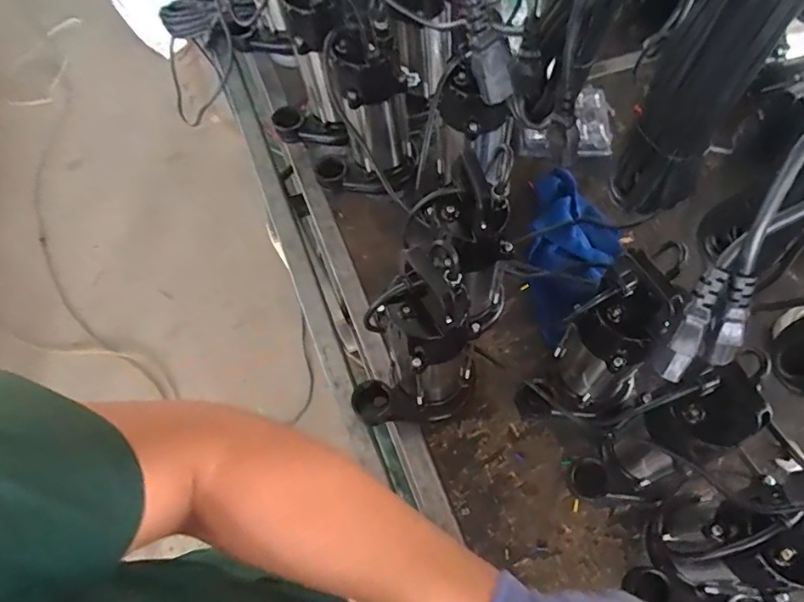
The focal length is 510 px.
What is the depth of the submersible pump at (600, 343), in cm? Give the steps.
Endpoints: (677, 244), (555, 417)
Physical size ≈ 25.5 cm
Apparent size = sqrt((677 - 555)^2 + (417 - 244)^2) = 212 px
Depth = focal length * physical size / apparent size = 510 * 25.5 / 212 = 61.3 cm
